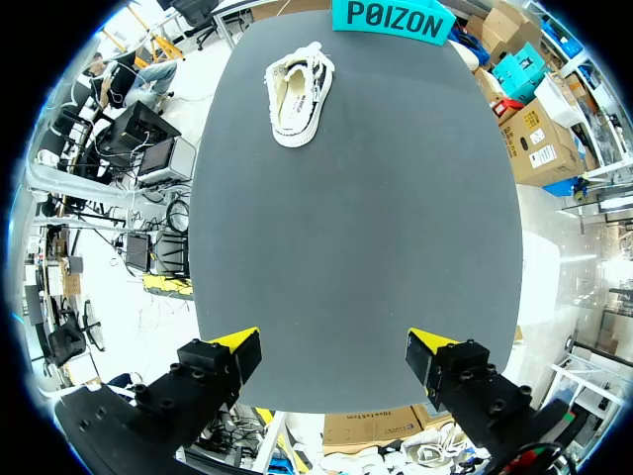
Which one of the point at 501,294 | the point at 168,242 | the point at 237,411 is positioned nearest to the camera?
the point at 501,294

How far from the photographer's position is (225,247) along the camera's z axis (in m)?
0.330

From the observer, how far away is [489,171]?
0.322 metres

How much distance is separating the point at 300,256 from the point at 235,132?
28.3cm

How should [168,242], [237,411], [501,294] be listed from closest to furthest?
[501,294] < [168,242] < [237,411]

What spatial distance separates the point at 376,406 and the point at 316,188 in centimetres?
42.3

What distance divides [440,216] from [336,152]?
0.691 ft

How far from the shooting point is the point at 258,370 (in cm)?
32.6

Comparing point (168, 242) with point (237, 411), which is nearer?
point (168, 242)

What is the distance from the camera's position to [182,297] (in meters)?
1.113

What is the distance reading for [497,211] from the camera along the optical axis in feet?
1.053

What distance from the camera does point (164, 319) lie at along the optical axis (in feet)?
3.716

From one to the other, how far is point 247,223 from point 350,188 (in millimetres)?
180

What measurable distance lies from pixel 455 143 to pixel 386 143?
15.6cm

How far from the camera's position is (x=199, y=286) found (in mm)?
330

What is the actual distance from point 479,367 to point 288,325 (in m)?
0.309

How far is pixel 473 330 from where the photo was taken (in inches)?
12.58

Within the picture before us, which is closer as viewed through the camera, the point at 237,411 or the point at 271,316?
the point at 271,316

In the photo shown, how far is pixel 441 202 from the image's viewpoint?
32.4cm

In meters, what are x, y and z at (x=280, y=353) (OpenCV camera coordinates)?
(-0.087, 0.178, 0.326)

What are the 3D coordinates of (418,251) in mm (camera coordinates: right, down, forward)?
(147, 0, 323)

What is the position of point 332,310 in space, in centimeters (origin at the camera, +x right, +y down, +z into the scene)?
(0.5, 9.3, 32.5)
